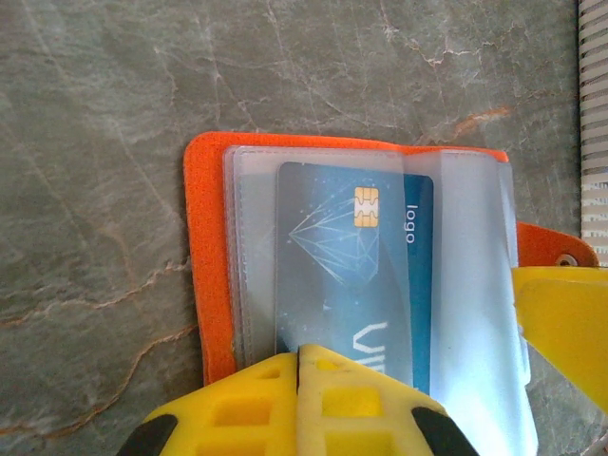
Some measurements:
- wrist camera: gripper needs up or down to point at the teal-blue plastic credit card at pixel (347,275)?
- up
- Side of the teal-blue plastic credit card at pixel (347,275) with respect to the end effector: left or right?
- right
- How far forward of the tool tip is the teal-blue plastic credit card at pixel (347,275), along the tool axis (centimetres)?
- roughly 1.6 centimetres
